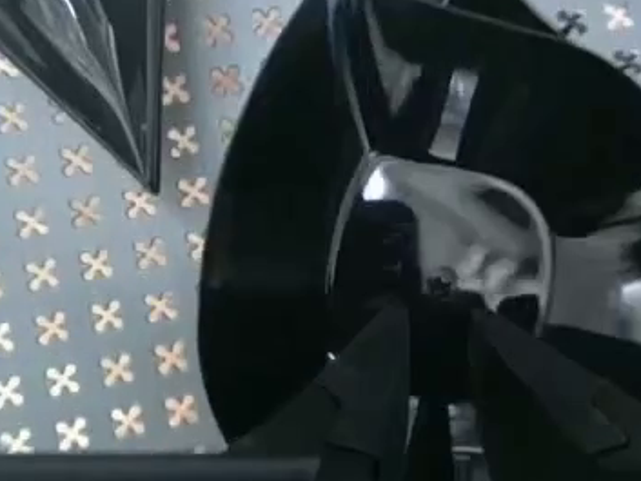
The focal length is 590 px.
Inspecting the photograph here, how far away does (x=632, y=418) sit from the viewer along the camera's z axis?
0.206ft

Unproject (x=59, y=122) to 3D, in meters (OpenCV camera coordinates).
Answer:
(-0.056, -0.025, 0.133)

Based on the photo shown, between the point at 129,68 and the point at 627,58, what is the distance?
0.352ft

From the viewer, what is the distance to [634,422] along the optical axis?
62mm

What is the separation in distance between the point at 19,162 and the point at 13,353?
0.04 m

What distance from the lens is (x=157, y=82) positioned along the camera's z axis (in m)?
0.11

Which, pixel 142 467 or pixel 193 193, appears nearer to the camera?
pixel 142 467

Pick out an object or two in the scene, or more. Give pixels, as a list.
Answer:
- glossy black leaf-shaped mini plate (458, 213)

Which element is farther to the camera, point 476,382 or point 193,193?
point 193,193

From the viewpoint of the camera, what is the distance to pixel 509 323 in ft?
0.32

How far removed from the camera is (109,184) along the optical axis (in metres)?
0.13

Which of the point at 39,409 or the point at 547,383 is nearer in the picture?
the point at 547,383

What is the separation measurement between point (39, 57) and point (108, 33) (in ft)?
0.04

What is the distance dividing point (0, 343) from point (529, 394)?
111 mm

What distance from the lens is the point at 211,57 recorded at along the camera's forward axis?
13.2 cm

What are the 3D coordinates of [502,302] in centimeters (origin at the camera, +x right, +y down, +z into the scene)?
(3.6, 1.2, 11.4)

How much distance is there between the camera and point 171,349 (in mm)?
131

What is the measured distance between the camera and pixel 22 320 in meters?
0.13
